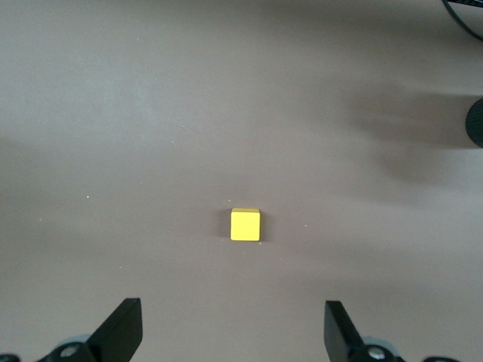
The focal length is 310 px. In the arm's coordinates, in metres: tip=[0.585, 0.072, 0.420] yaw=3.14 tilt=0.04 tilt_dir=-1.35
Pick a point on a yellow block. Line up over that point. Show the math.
Yellow block: at (244, 218)
Where the gripper would land: (250, 213)
Error right in the image ≈ -0.010 m
Error up in the image ≈ -0.008 m
Image right, in the arm's axes = (cos(yaw), sin(yaw)) = (cos(3.14), sin(3.14)) = (-1.000, 0.002)
Image up, in the arm's axes = (-sin(yaw), cos(yaw)) = (-0.002, -1.000)
Move = error right × image right + error up × image up = -0.010 × (-1.000, 0.002) + (-0.008) × (-0.002, -1.000) = (0.010, 0.008) m
Target = tip + move = (0.585, 0.072) + (0.010, 0.008) = (0.595, 0.080) m
Distance to move = √(0.010² + 0.008²) = 0.013 m
Lined up before the move (within 0.02 m)? 0.013 < 0.02, so yes
